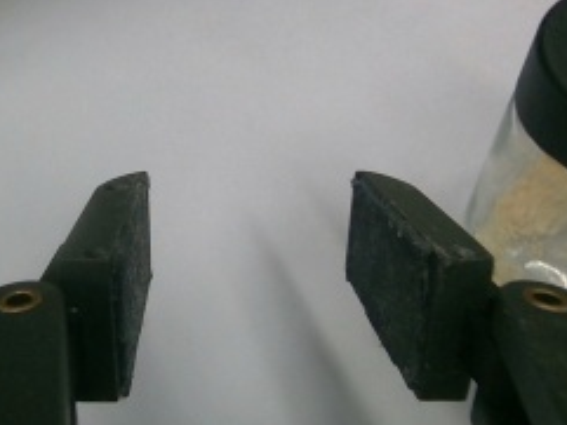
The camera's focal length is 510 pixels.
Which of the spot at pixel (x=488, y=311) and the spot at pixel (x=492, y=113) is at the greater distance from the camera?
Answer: the spot at pixel (x=492, y=113)
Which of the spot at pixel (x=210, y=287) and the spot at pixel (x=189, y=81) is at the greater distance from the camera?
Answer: the spot at pixel (x=189, y=81)
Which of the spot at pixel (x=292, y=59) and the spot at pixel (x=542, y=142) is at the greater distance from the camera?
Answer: the spot at pixel (x=292, y=59)
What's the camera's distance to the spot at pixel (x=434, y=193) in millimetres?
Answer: approx. 170 mm
